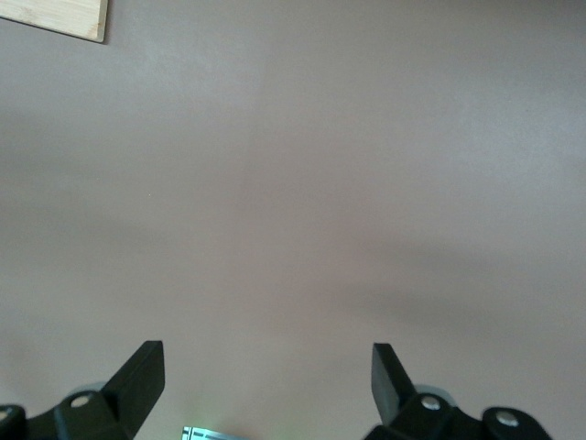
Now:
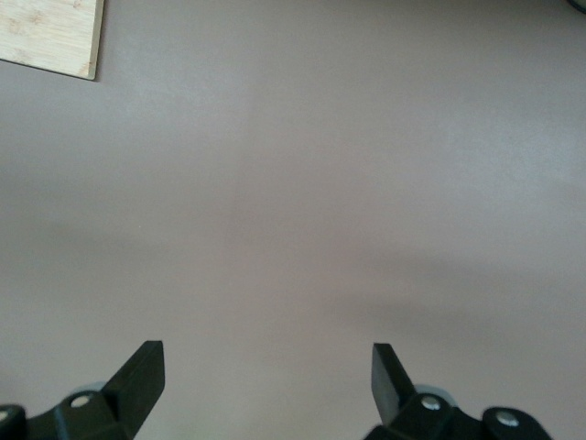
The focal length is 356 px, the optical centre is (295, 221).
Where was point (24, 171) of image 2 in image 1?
[32, 137]
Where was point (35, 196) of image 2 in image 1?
[44, 162]
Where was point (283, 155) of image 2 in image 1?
[295, 124]
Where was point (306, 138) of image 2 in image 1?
[319, 107]
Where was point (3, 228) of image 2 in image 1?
[12, 194]
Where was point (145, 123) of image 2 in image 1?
[155, 88]
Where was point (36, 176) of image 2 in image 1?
[44, 142]
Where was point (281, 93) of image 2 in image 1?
[295, 60]
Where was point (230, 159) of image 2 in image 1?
[241, 128]
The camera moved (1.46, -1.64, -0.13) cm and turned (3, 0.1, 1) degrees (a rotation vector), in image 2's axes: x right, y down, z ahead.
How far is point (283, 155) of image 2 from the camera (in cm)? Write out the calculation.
In image 1: (295, 124)
Lens distortion: small
Corrected for the turn = (295, 124) rotated by (-3, -0.1, -1) degrees = (293, 144)
Parallax in y = 144 - 155 = -11 px
Pixels from centre = 144 - 221 = -77 px
Depth = (focal length × move down - pixels from centre × move ahead) / parallax = (356 × (-1.64) - (-77) × (-0.13)) / (-11) = (-583.84 - 10.01) / (-11) = -593.85 / (-11) = 54.0 cm
